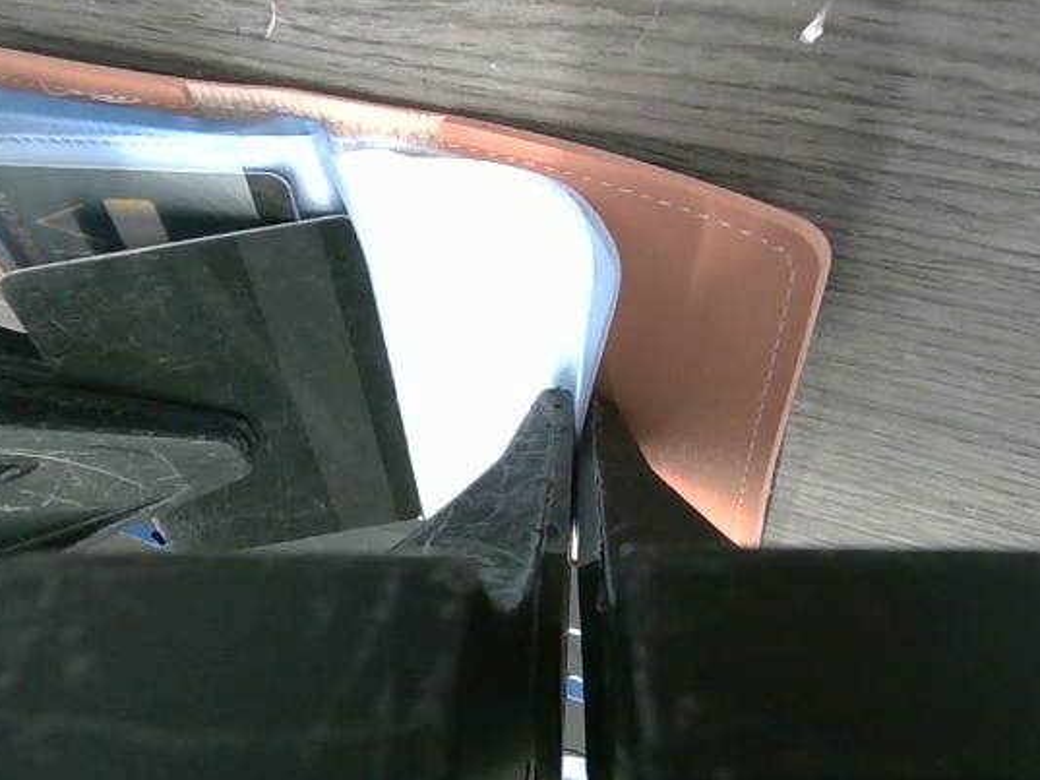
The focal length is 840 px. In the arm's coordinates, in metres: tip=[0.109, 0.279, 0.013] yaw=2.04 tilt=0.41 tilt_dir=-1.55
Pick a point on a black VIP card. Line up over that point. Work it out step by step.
Black VIP card: at (68, 213)
Spot straight below the gripper: (590, 396)
Gap right in the image ≈ -0.088 m
Gap up in the image ≈ 0.032 m
Image right, in the arm's axes = (cos(yaw), sin(yaw)) = (cos(2.04), sin(2.04)) = (-0.452, 0.892)
Image up, in the arm's axes = (-sin(yaw), cos(yaw)) = (-0.892, -0.452)
Move = gap right × image right + gap up × image up = -0.088 × (-0.452, 0.892) + 0.032 × (-0.892, -0.452) = (0.011, -0.093) m
Target = tip + move = (0.109, 0.279) + (0.011, -0.093) = (0.120, 0.186) m
Distance to move = √(0.011² + (-0.093)²) = 0.094 m
Lined up already (within 0.02 m)? 0.094 ≥ 0.02, so no
